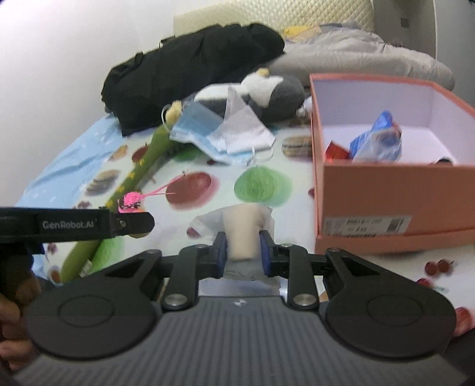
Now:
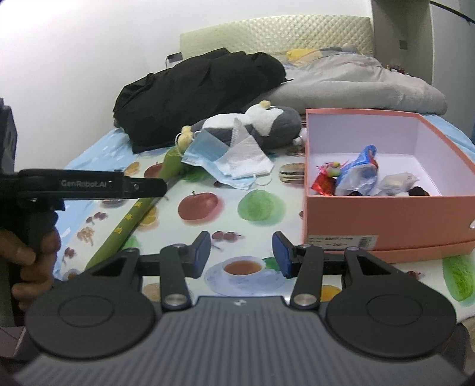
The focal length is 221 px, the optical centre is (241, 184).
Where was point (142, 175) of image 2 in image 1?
[130, 158]
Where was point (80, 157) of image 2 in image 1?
[70, 147]
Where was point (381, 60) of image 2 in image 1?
[383, 37]
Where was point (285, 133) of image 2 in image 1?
[286, 102]
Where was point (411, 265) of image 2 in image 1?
[445, 251]
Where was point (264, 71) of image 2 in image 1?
[261, 40]
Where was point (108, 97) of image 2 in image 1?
[101, 85]
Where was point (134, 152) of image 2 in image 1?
[123, 135]
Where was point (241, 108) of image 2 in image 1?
[237, 79]
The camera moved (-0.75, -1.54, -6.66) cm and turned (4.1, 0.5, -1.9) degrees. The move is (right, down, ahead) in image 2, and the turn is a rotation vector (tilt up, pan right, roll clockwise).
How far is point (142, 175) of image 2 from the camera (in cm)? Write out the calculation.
In image 1: (130, 158)
Lens distortion: too large to triangulate
Depth by eye ≈ 58.3 cm
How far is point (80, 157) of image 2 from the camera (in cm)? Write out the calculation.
In image 1: (70, 147)
Lens distortion: too large to triangulate
Depth by eye ≈ 83.3 cm
